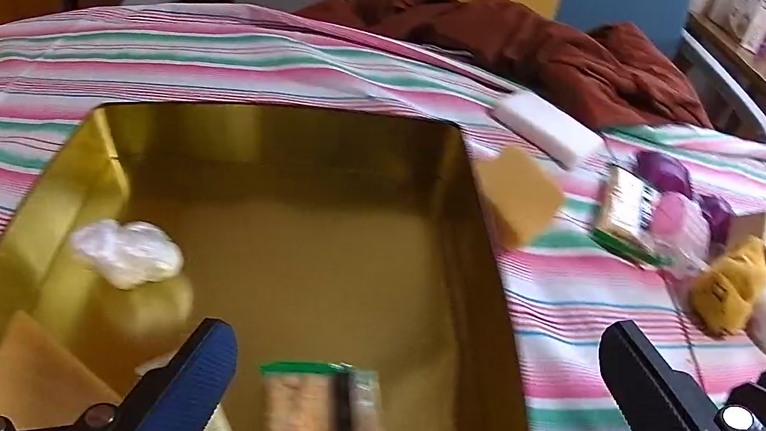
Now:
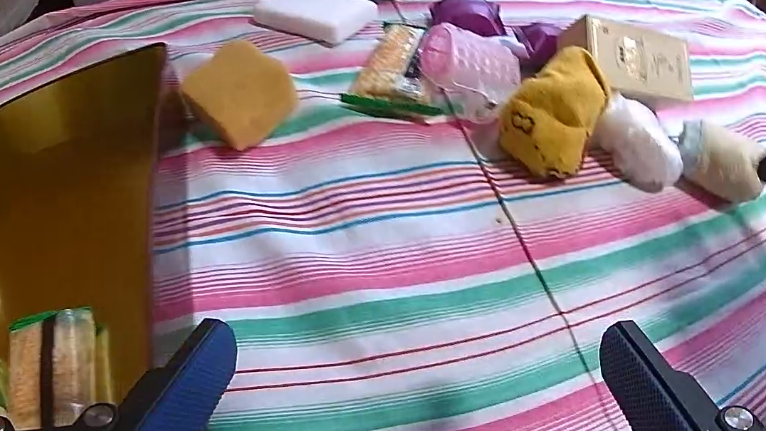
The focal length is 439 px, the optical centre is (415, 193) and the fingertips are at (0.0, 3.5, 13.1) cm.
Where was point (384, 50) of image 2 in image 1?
[616, 192]
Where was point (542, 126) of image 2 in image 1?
[731, 297]
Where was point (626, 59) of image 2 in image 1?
out of view
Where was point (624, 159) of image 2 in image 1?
[760, 328]
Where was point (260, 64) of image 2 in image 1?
[542, 180]
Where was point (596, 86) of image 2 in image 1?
out of view
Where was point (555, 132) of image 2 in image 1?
[737, 304]
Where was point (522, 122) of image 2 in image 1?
[719, 291]
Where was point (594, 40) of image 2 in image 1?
out of view
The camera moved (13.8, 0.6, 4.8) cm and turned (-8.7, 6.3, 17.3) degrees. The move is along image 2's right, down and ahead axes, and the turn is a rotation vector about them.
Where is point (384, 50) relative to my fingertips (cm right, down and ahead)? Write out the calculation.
In image 1: (616, 192)
Lens distortion: too large to triangulate
Estimated depth ~ 29.6 cm
Right of the camera ~ -2.2 cm
Down from the camera ~ -10.0 cm
From the fingertips = (right, down, depth) - fingertips = (-2.2, -10.0, 29.6) - (0.0, 3.5, 13.1) = (-2.2, -13.5, 16.5) cm
Between the fingers? no
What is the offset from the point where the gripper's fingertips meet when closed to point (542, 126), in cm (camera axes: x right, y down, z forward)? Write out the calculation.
In image 1: (731, 297)
Lens distortion: too large to triangulate
Estimated depth ~ 23.3 cm
Right of the camera ~ 7.0 cm
Down from the camera ~ -3.7 cm
From the fingertips = (right, down, depth) - fingertips = (7.0, -3.7, 23.3) - (0.0, 3.5, 13.1) = (7.0, -7.2, 10.2) cm
Between the fingers? no
